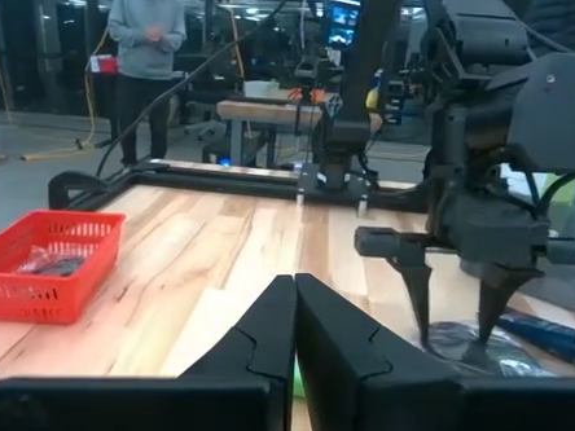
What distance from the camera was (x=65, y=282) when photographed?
0.346 m

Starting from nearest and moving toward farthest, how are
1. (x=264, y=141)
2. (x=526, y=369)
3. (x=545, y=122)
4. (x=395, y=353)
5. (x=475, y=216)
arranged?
(x=395, y=353) → (x=545, y=122) → (x=475, y=216) → (x=526, y=369) → (x=264, y=141)

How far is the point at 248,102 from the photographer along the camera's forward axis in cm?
209.4

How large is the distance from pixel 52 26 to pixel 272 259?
17.160 feet

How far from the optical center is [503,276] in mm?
373

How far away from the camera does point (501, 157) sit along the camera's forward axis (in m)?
0.314

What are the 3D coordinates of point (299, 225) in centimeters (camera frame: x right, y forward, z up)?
(1.8, 65.0, -1.6)

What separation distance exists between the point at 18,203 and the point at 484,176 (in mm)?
3325

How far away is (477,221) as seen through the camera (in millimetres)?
318

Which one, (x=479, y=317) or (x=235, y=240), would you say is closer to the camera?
(x=479, y=317)

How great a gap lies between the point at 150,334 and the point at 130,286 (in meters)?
0.090

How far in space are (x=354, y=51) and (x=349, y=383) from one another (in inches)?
24.01

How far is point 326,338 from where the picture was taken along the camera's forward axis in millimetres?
73

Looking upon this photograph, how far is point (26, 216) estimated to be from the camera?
0.460m

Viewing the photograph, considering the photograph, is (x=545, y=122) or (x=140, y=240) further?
(x=140, y=240)

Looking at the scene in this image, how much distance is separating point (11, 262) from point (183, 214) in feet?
0.876

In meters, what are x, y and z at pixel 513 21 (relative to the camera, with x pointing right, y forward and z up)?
(0.190, 0.364, 0.164)

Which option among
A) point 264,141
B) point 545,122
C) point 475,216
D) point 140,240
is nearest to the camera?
point 545,122

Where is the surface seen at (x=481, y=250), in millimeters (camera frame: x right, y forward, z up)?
(142, 318, -26)

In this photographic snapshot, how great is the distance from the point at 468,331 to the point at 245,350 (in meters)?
0.403

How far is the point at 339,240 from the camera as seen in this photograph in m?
0.609

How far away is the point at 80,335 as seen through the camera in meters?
0.362

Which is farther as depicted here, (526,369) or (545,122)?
(526,369)
